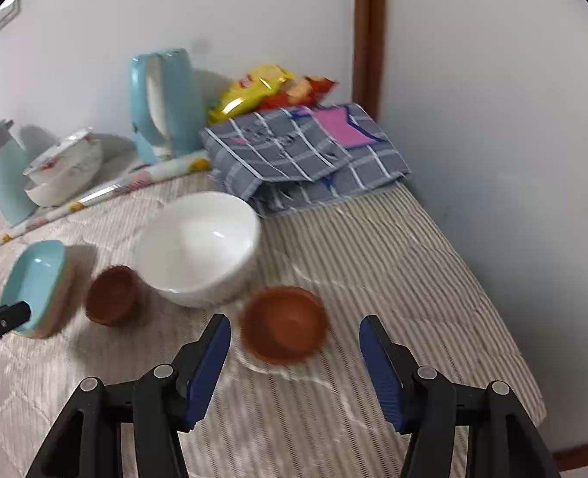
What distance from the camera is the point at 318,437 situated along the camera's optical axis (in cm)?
16.2

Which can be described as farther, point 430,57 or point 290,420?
point 430,57

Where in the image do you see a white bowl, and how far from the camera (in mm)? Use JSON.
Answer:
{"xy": [198, 251], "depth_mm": 271}

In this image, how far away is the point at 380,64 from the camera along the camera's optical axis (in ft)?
1.585

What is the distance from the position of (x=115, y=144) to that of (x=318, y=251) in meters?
0.530

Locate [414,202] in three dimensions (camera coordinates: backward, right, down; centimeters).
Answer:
(-35.0, 17.0, -5.3)

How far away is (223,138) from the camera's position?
0.346m

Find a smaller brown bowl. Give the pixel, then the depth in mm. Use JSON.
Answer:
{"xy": [283, 323], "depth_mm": 219}

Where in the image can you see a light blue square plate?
(36, 284)

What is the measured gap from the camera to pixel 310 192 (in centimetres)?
34.6

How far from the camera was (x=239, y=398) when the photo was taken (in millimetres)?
184

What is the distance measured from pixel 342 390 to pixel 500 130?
0.382 meters

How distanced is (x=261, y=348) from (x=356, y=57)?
0.614 meters

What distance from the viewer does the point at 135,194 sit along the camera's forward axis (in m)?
0.379

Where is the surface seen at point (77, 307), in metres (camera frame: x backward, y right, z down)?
(-0.236, -0.262, 0.078)

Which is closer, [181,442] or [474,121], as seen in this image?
[181,442]

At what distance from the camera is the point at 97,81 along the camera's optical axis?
0.372 metres

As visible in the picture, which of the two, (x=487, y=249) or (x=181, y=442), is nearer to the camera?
(x=181, y=442)

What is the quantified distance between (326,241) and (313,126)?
0.187 m

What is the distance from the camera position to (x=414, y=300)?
0.242 metres
